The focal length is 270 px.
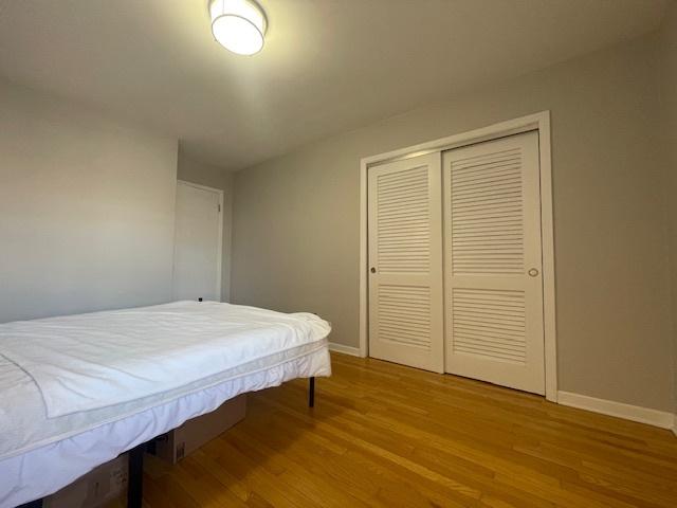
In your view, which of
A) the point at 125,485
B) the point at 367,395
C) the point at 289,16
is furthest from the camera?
the point at 367,395

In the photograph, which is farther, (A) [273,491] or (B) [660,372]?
(B) [660,372]

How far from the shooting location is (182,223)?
3.65 metres

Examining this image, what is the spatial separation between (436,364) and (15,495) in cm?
245

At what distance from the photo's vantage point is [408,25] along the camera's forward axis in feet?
5.42

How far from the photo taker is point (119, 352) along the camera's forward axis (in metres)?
1.09

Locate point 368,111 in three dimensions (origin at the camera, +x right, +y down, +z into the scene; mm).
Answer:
(285, -1347, 2604)

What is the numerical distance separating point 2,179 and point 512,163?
3.92 metres

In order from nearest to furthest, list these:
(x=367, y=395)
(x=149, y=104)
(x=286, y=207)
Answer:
(x=367, y=395)
(x=149, y=104)
(x=286, y=207)

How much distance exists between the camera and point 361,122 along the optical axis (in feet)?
9.20

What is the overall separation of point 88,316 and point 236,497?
1622 mm

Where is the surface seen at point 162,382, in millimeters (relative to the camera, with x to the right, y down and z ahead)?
(-632, 462, 987)

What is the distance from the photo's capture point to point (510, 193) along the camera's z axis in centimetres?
213

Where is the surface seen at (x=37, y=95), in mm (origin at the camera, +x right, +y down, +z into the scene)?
(-2474, -1300, 2260)

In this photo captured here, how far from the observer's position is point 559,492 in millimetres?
1128

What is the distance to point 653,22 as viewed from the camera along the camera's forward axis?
1.62 m

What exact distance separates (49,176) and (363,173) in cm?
274

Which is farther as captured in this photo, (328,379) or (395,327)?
(395,327)

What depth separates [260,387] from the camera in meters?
1.33

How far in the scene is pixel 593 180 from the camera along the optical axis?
5.94ft

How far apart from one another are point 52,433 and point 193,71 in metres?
2.28

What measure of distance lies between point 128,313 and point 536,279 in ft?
9.78

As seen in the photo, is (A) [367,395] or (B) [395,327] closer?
(A) [367,395]
